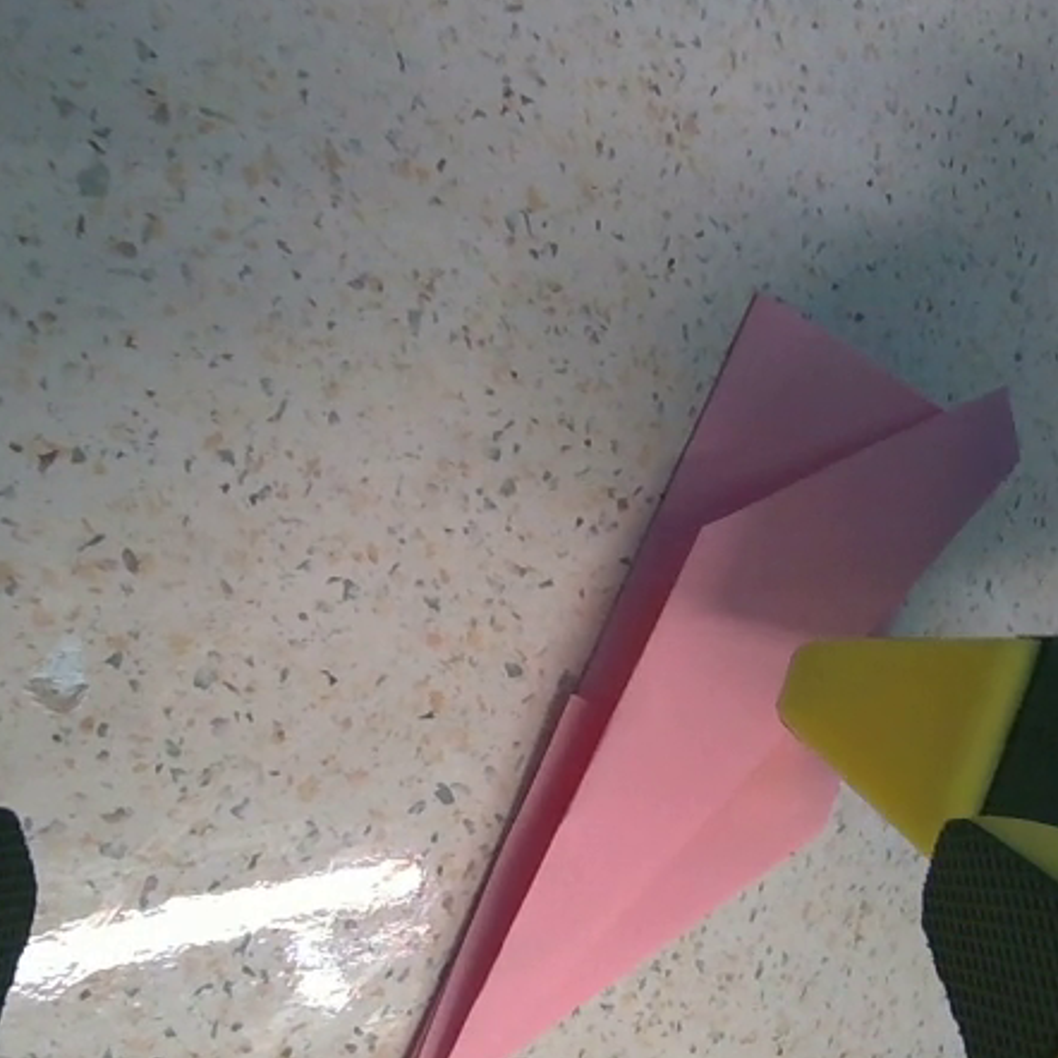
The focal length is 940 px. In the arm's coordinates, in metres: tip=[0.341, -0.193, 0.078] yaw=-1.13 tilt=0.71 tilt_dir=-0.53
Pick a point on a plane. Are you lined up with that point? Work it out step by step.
Plane: at (707, 757)
Spot straight below the gripper: (233, 697)
Offset right in the image ≈ 0.107 m
Offset up in the image ≈ -0.031 m
Image right, in the arm's axes = (cos(yaw), sin(yaw)) = (cos(-1.13), sin(-1.13)) = (0.427, -0.904)
Image up, in the arm's axes = (-sin(yaw), cos(yaw)) = (0.904, 0.427)
Move = offset right * image right + offset up * image up = 0.107 * (0.427, -0.904) + (-0.031) * (0.904, 0.427) = (0.018, -0.110) m
Goal = tip + move = (0.341, -0.193) + (0.018, -0.110) = (0.359, -0.303) m
Distance to move = sqrt(0.018^2 + (-0.110)^2) = 0.111 m
Lined up (within 0.02 m)? 0.111 >= 0.02, so no
